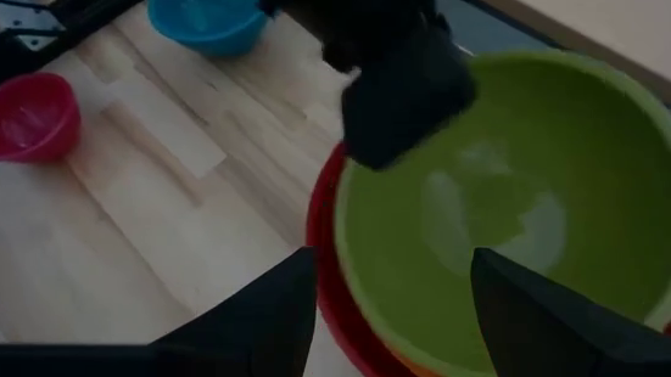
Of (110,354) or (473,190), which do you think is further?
(473,190)

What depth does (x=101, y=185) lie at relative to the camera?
1.497ft

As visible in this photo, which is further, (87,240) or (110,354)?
(87,240)

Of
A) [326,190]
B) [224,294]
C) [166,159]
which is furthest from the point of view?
[166,159]

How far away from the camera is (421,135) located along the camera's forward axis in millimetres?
170

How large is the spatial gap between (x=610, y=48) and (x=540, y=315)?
45.7 centimetres

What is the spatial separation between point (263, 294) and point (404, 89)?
0.376 feet

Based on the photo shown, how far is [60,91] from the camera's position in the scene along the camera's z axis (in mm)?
472

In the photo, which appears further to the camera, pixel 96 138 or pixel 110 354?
pixel 96 138

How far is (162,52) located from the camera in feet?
1.769

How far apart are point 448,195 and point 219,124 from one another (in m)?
0.285

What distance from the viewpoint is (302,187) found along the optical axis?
423 millimetres

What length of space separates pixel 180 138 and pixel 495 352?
0.451 m

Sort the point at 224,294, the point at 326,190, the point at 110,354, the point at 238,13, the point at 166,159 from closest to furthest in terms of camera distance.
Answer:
the point at 110,354 → the point at 326,190 → the point at 224,294 → the point at 166,159 → the point at 238,13

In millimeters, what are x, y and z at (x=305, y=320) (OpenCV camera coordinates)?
(-7, 29, 88)

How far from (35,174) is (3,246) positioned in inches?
3.41

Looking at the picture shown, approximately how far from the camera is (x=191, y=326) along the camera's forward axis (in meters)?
0.064

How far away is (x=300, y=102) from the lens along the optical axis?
47.3cm

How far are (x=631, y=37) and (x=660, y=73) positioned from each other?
0.173 feet

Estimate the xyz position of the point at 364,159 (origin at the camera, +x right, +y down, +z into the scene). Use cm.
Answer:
(1.4, -1.3, 18.0)

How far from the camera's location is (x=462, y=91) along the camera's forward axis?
15.8cm

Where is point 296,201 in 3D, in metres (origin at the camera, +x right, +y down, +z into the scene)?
(-0.040, 0.013, 0.417)

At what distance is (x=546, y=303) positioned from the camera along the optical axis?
2.74 inches
